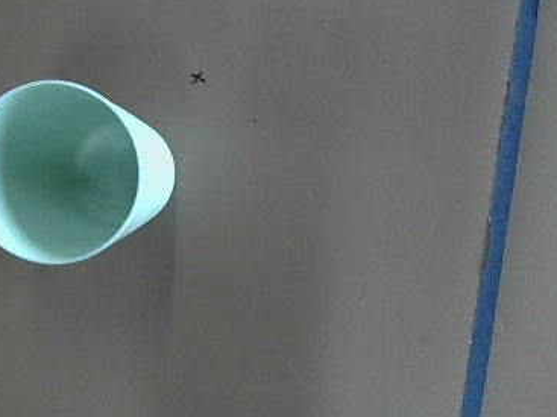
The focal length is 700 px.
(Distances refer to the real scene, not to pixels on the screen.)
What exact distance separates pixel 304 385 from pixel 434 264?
0.305ft

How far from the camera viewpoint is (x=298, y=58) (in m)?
0.362

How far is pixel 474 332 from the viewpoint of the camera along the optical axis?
35.6 cm

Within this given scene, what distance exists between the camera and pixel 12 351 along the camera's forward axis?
392mm

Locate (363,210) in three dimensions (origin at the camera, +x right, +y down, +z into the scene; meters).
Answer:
(0.044, 0.001, 0.361)

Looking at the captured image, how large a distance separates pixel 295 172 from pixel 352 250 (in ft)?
0.167

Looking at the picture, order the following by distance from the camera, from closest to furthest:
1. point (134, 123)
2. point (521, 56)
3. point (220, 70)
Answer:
1. point (134, 123)
2. point (521, 56)
3. point (220, 70)

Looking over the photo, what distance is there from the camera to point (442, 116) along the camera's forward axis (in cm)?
35.3

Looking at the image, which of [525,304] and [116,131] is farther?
[116,131]

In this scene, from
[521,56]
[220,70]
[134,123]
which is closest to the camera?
[134,123]

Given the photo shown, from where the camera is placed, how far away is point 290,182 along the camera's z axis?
366 mm

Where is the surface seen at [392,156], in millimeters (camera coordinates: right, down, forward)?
(59, -27, 357)

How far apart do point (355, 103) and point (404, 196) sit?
0.177 feet

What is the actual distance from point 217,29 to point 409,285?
166 millimetres

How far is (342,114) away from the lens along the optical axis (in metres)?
0.360

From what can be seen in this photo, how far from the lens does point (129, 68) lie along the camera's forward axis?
0.375 m

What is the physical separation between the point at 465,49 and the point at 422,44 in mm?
22

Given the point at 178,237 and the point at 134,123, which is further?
the point at 178,237

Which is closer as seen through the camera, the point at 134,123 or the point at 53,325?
the point at 134,123

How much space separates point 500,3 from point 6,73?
262mm

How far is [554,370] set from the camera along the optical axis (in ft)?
1.150

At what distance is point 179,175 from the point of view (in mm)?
374

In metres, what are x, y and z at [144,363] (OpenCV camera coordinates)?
(-0.070, 0.082, 0.381)
